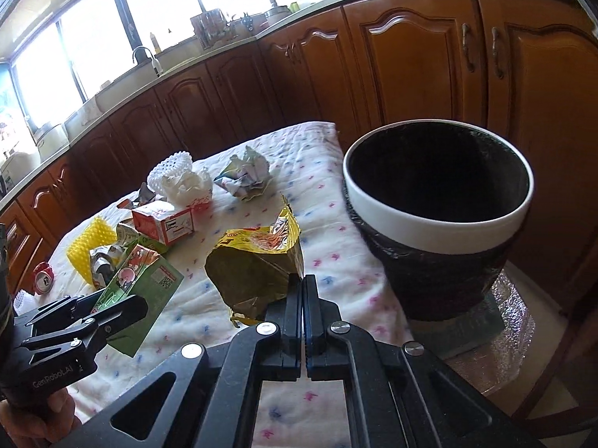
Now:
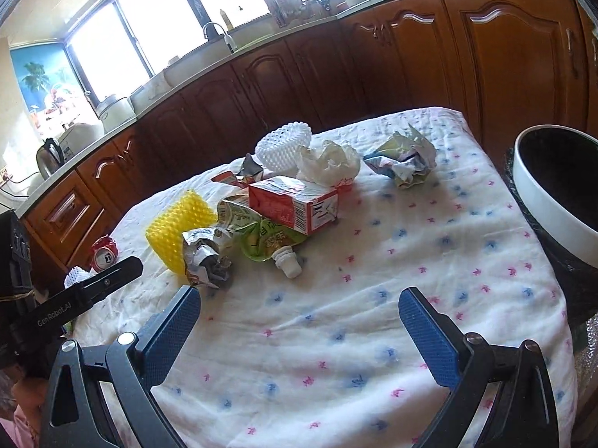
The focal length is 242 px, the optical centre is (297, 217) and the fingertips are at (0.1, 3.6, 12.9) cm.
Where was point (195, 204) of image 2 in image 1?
[100, 228]
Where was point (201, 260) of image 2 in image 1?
[97, 268]
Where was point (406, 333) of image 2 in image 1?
[221, 314]
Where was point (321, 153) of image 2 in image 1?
[178, 180]
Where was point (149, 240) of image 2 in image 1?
[69, 258]
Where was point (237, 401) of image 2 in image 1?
[122, 371]
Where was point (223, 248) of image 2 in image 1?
[116, 259]
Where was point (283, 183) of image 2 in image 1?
[157, 206]
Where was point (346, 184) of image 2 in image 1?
[203, 203]
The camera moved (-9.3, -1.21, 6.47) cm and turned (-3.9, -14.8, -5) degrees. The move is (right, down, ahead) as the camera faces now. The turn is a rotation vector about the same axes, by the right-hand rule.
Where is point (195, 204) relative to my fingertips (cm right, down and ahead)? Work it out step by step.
Match in image 1: (100, 228)
Lens distortion: too large to triangulate
Depth: about 27.9 cm
Right of the camera: about -12.6 cm
Down from the camera: about -1.6 cm
From the fingertips = (right, down, depth) - fingertips = (-12.6, -1.6, 27.9) - (0.1, 3.6, 12.9) = (-12.7, -5.2, 15.0) cm
Between the fingers? no
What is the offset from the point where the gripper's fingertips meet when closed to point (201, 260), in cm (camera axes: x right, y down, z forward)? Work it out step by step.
Match in image 1: (97, 268)
Lens distortion: too large to triangulate
Depth: about 19.7 cm
Right of the camera: about -8.4 cm
Down from the camera: about 3.8 cm
From the fingertips = (right, down, depth) - fingertips = (-8.4, 3.8, 19.7) - (0.1, 3.6, 12.9) = (-8.5, 0.2, 6.8) cm
Between the fingers? no
